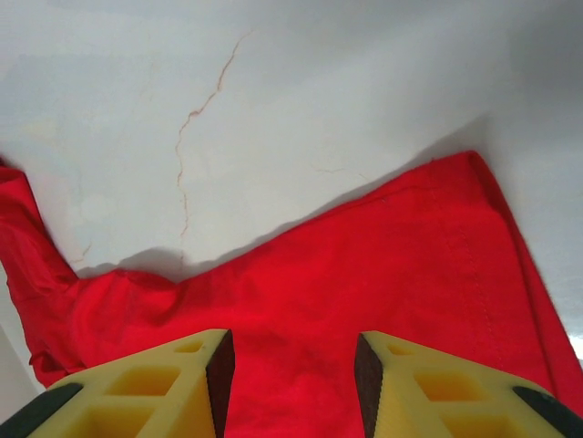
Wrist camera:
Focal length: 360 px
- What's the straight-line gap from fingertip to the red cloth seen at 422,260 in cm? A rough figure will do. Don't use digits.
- Seven centimetres.
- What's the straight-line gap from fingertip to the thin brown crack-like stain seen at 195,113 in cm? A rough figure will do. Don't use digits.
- Thirteen centimetres.
